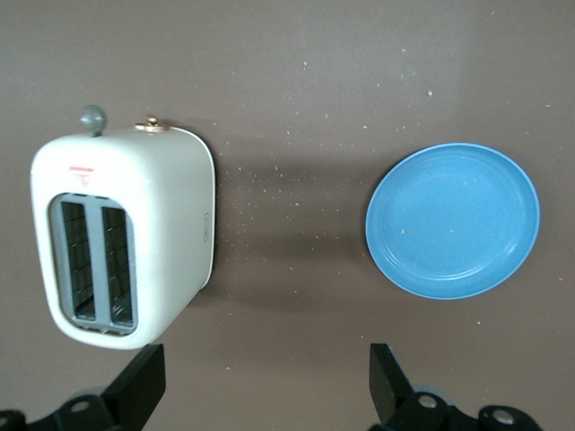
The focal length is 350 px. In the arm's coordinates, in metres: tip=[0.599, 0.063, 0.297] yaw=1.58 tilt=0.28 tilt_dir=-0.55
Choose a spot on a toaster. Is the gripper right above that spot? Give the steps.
Toaster: at (121, 237)
Where the gripper would land: (317, 191)
Error right in the picture ≈ -0.190 m
Error up in the picture ≈ -0.017 m
Picture right, in the arm's axes = (cos(yaw), sin(yaw)) = (cos(1.58), sin(1.58)) = (-0.009, 1.000)
Picture up, in the arm's axes = (-sin(yaw), cos(yaw)) = (-1.000, -0.009)
Move = error right * picture right + error up * picture up = -0.190 * (-0.009, 1.000) + (-0.017) * (-1.000, -0.009) = (0.019, -0.190) m
Target = tip + move = (0.599, 0.063) + (0.019, -0.190) = (0.618, -0.127) m
Distance to move = sqrt(0.019^2 + (-0.190)^2) = 0.191 m
Lined up (within 0.02 m)? 0.191 >= 0.02, so no
